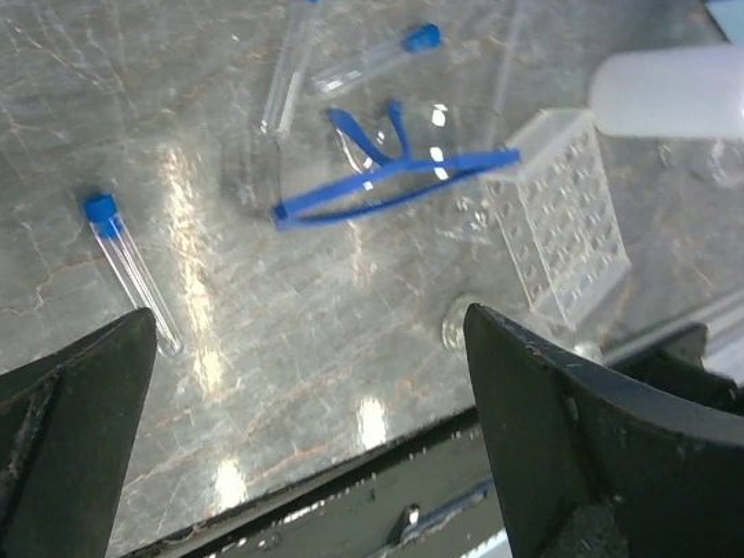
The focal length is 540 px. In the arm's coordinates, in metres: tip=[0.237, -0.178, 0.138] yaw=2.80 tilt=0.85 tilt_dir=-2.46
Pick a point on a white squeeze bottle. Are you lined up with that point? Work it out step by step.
White squeeze bottle: pixel (679, 93)
Where the gripper would land if lowered vertically: (174, 250)
Offset right in the image ≈ 0.309 m
Offset up in the image ≈ 0.082 m
Image right, in the arm's axes = (cos(yaw), sin(yaw)) = (cos(2.80), sin(2.80)) = (-0.942, 0.335)
Image up, in the arm's axes = (-sin(yaw), cos(yaw)) = (-0.335, -0.942)
Move = offset right · image right + offset up · image up = 0.309 · (-0.942, 0.335) + 0.082 · (-0.335, -0.942) = (-0.319, 0.026) m
Target = tip + move = (0.237, -0.178) + (-0.319, 0.026) = (-0.082, -0.152) m
Length of the move = √((-0.319)² + 0.026²) = 0.320 m
Lined up (within 0.02 m)? 0.320 ≥ 0.02, so no
